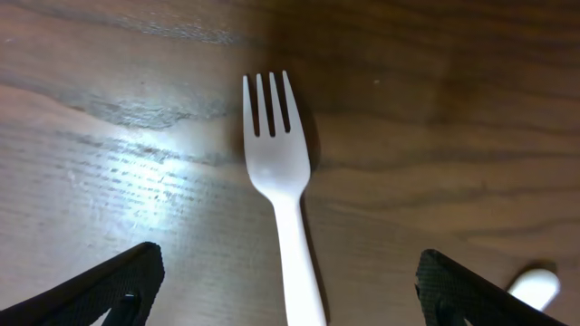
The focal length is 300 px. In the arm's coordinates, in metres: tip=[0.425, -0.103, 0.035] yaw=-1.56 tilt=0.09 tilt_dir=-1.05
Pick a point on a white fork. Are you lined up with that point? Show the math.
White fork: pixel (276, 154)
Going straight down, the gripper lands at: (280, 202)
Offset right in the picture ~ -0.002 m
Offset up in the picture ~ 0.025 m
Picture right, in the arm's axes = (cos(yaw), sin(yaw)) = (cos(-1.56), sin(-1.56)) = (0.011, -1.000)
Picture up, in the arm's axes = (-sin(yaw), cos(yaw)) = (1.000, 0.011)
Move = offset right * picture right + offset up * picture up = -0.002 * (0.011, -1.000) + 0.025 * (1.000, 0.011) = (0.025, 0.002) m
New position = tip + move = (0.425, -0.103) + (0.025, 0.002) = (0.450, -0.101) m
Length of the move = sqrt(0.025**2 + 0.002**2) = 0.025 m
Lined up (within 0.02 m)? 0.025 >= 0.02, so no
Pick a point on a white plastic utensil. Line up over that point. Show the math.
White plastic utensil: pixel (535, 289)
Going straight down, the gripper lands at: (280, 202)
Offset right in the picture ~ 0.140 m
Offset up in the picture ~ -0.058 m
Picture right, in the arm's axes = (cos(yaw), sin(yaw)) = (cos(-1.56), sin(-1.56)) = (0.011, -1.000)
Picture up, in the arm's axes = (-sin(yaw), cos(yaw)) = (1.000, 0.011)
Move = offset right * picture right + offset up * picture up = 0.140 * (0.011, -1.000) + (-0.058) * (1.000, 0.011) = (-0.056, -0.141) m
New position = tip + move = (0.425, -0.103) + (-0.056, -0.141) = (0.369, -0.244) m
Length of the move = sqrt((-0.056)**2 + (-0.141)**2) = 0.152 m
Lined up to begin with (within 0.02 m)? 0.152 >= 0.02, so no
